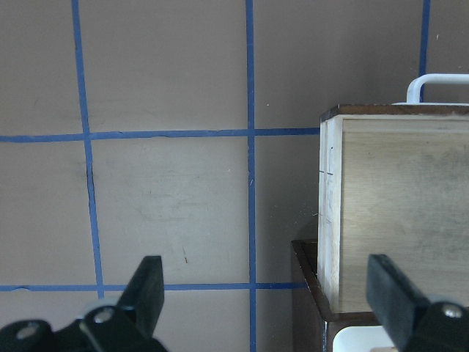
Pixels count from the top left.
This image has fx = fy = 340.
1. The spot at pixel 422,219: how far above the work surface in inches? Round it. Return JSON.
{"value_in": 5}
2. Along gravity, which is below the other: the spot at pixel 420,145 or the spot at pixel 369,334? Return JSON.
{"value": "spot at pixel 420,145"}
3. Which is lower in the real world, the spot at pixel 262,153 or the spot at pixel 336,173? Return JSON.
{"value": "spot at pixel 262,153"}
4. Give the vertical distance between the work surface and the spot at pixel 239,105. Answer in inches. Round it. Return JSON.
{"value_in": 0}
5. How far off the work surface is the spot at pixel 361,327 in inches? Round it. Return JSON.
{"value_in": 8}
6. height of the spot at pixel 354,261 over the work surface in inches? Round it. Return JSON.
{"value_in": 5}
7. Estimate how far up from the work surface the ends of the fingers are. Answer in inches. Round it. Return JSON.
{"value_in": 13}
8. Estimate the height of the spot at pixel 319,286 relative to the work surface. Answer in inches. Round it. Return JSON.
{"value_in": 6}
